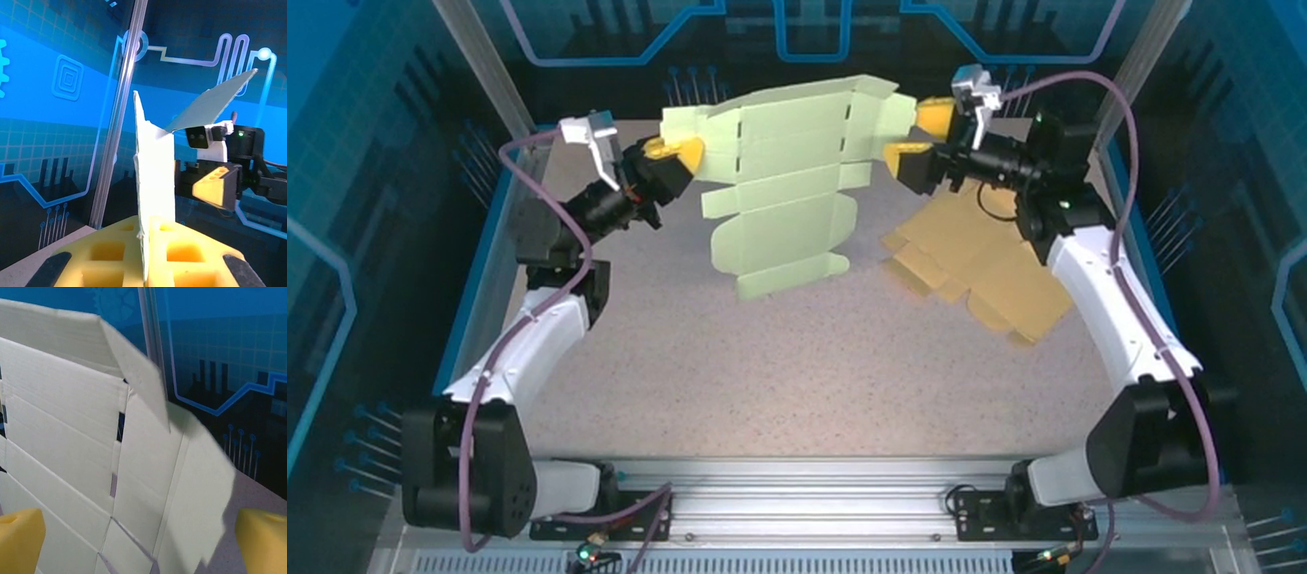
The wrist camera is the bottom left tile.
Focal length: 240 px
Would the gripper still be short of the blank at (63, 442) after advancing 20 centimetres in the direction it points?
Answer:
no
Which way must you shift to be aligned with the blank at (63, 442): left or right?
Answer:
left
